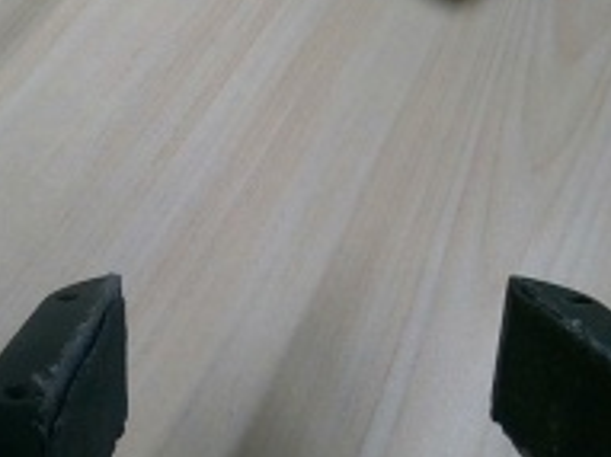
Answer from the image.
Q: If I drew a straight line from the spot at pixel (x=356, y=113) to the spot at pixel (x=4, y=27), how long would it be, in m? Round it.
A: Approximately 0.09 m.
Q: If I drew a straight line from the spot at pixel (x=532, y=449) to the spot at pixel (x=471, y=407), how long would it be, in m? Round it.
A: Approximately 0.06 m.
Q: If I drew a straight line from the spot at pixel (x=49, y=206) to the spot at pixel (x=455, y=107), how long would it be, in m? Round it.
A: Approximately 0.11 m.
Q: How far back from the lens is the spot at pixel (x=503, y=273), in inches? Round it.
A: Estimated at 7 in.
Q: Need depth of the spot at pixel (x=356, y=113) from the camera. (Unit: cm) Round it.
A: 18 cm from the camera.
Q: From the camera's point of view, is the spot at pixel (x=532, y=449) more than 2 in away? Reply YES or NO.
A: YES
